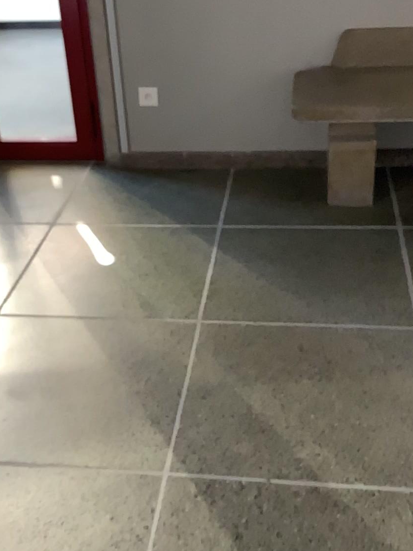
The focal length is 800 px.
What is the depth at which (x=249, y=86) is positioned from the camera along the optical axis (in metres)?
3.50

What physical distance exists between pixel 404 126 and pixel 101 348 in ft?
5.10

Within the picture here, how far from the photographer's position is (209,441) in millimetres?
2109

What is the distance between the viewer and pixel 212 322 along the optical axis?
8.44ft

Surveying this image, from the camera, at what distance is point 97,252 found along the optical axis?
3006mm

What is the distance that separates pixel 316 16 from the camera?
10.9 ft

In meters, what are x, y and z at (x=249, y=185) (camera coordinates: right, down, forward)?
(0.19, -0.39, 3.48)

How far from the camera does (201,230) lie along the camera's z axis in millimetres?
3126

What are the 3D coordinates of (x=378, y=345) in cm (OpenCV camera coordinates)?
(52, 21, 244)

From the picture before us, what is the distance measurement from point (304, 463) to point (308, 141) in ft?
6.31

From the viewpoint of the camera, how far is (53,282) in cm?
283

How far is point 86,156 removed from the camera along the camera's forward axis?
3.78m

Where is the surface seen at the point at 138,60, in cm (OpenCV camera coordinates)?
(-30, -96, 351)

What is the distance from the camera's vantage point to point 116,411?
2231mm
